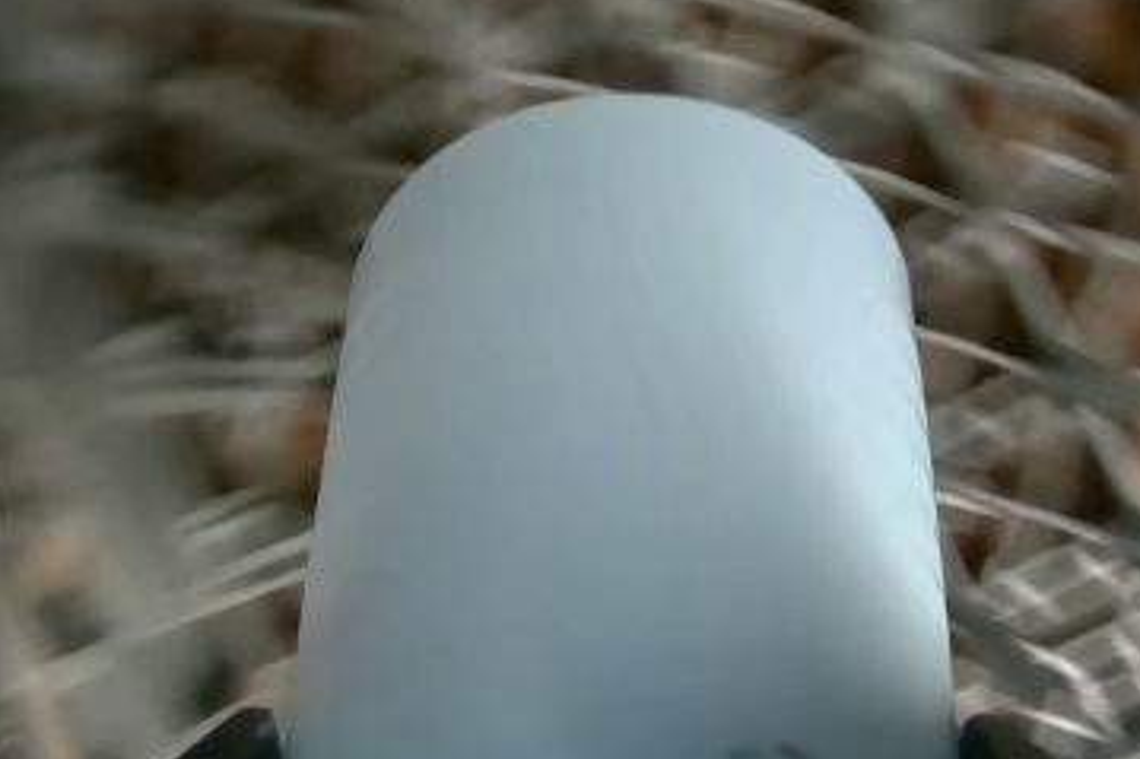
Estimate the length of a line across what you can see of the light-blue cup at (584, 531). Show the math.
Physical size ~ 5.8 cm
Endpoints: (319, 531), (935, 531)
Size in the image = 935 - 319 = 616 px
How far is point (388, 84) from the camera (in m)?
0.317
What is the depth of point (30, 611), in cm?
35.1
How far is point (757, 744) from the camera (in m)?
0.076
